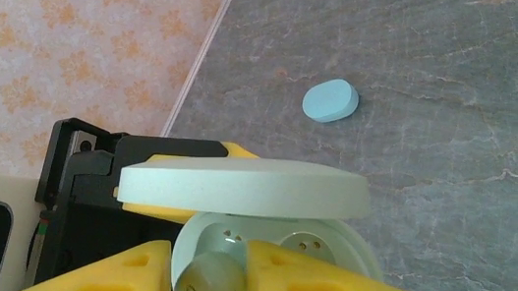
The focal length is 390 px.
### Right or left: which way to slide the gripper toward the pale blue oval case at pixel x=329, y=101?
right

### How far forward, along the gripper's axis, is the pale blue oval case at pixel x=329, y=101 from the tips of the jaws?
31.1 centimetres

### What planar nudge makes the fingers point straight at the earbud at pixel x=209, y=289?
left 0.0 centimetres; down 0.1 centimetres

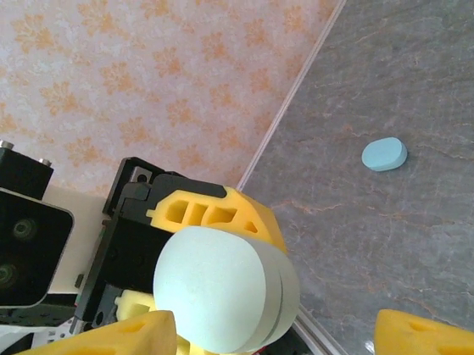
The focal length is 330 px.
### Right or left: which way to slide the gripper toward the pale blue oval case at pixel x=384, y=154?
right

### How far forward, along the gripper's axis, is the pale blue oval case at pixel x=384, y=154 from the tips of the jaws?
36.3 centimetres

